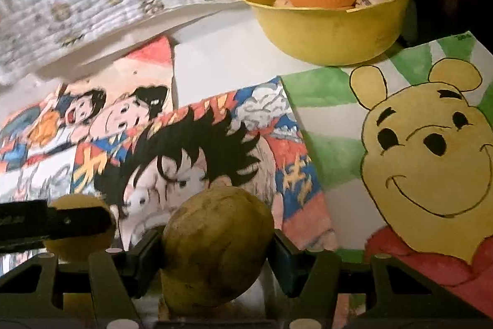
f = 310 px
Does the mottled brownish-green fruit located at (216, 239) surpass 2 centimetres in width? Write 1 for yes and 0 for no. 1
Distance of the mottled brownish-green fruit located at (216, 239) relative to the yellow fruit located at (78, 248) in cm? 12.5
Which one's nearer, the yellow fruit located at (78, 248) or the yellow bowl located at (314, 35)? yellow fruit
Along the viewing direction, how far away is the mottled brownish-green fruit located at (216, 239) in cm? 11.6
